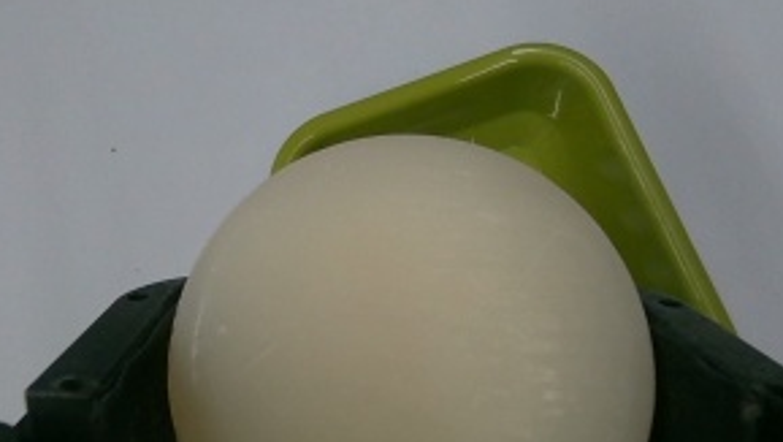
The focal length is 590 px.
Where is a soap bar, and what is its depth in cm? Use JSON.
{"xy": [413, 372], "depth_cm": 7.1}
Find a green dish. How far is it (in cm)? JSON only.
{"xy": [524, 101], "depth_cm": 16.3}
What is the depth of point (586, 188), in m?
0.16
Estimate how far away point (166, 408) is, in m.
0.08
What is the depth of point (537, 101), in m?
0.16
